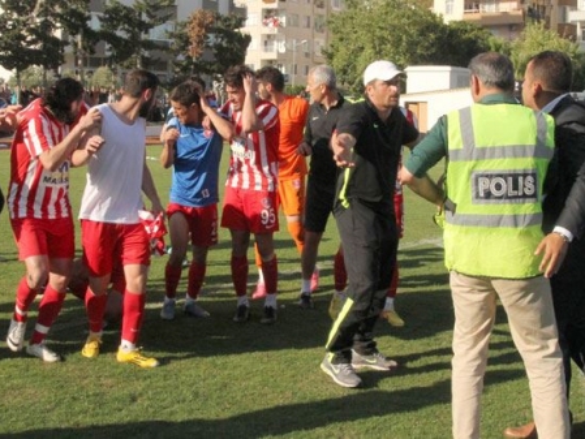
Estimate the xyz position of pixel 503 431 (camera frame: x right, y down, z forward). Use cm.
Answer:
(122, 123, 513)

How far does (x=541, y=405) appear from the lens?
4365 mm

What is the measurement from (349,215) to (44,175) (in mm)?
2210

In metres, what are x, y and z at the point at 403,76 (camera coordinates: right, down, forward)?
(0.75, -0.97, 6.00)

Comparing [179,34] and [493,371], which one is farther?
[179,34]

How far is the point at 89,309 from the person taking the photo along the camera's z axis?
21.3 ft

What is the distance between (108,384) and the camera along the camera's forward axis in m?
5.84

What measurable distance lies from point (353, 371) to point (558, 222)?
2.16 metres

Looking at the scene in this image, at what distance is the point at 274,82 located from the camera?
8.25 m

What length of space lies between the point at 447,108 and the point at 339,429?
39471 millimetres

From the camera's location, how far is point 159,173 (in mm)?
20844

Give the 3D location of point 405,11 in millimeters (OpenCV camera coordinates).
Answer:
(8910, -16385, 69643)

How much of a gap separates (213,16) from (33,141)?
59052 millimetres

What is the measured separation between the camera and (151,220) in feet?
21.3

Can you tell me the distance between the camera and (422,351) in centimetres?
684

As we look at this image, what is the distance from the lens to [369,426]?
5166 mm

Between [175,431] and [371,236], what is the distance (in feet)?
6.09

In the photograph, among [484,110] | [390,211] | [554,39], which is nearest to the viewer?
[484,110]

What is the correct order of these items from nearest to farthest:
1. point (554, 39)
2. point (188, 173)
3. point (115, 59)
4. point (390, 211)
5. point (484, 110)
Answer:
1. point (484, 110)
2. point (390, 211)
3. point (188, 173)
4. point (115, 59)
5. point (554, 39)

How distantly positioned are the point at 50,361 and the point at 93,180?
1.32 metres

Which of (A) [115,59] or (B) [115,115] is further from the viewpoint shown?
(A) [115,59]

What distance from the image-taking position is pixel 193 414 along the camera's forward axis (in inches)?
209

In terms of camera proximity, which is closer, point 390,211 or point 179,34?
point 390,211
